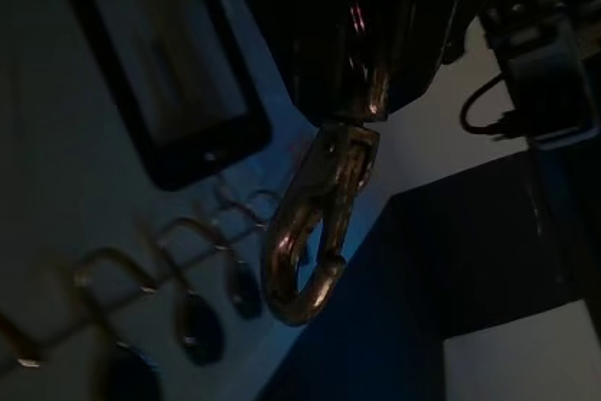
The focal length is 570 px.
- grip width for the curved metal hook at pixel (x=335, y=170): 1.3 centimetres
- longest extent of the curved metal hook at pixel (x=335, y=170): 3.4 centimetres
- the curved metal hook at pixel (x=335, y=170) distance from viewpoint: 9.6 centimetres
